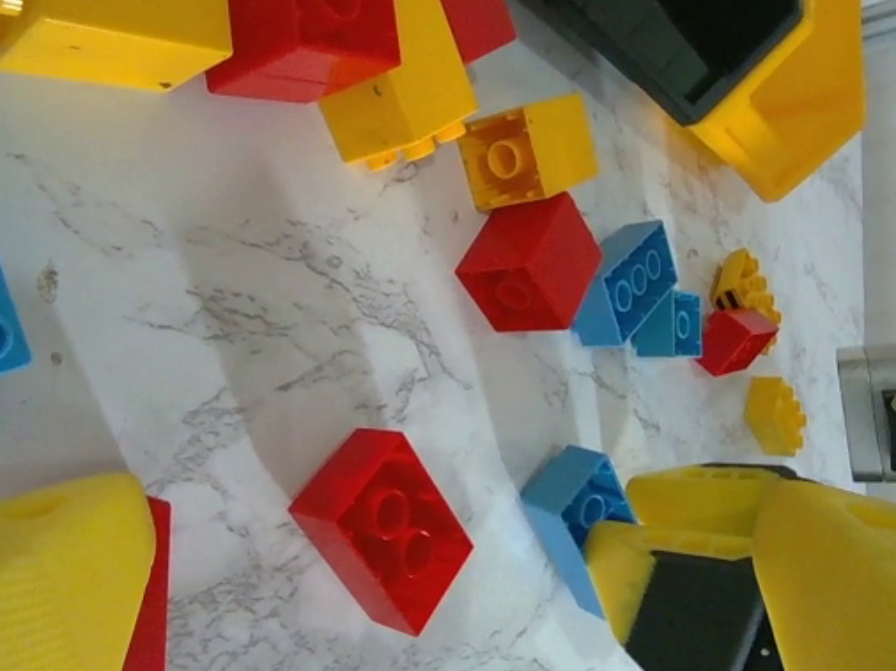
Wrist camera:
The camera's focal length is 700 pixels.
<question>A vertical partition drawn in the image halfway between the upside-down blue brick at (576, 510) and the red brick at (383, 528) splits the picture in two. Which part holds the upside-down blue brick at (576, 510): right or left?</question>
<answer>Right.</answer>
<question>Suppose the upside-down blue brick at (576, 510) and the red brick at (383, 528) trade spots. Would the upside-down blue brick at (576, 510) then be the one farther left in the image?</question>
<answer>Yes.</answer>
